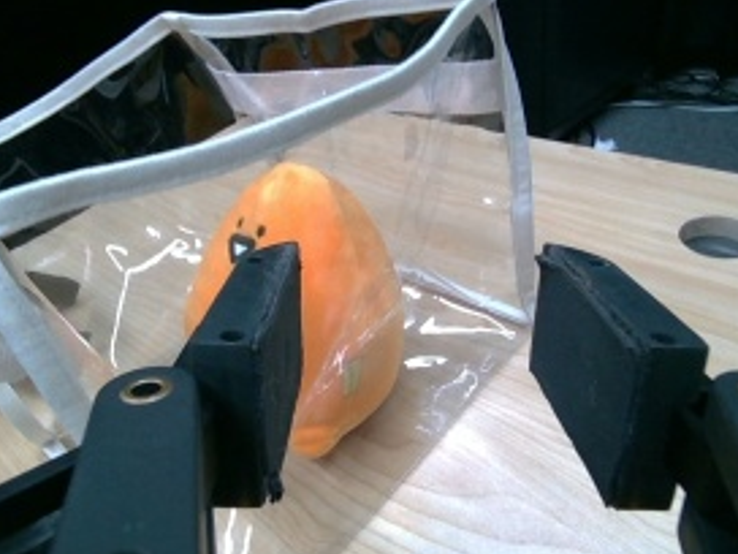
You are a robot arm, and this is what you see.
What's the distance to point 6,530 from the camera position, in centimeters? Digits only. 6.4
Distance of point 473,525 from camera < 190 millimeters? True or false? false
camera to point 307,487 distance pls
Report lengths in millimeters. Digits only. 311
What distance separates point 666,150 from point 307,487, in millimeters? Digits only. 1635
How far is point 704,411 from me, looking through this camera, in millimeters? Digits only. 74
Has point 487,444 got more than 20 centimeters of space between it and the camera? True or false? true
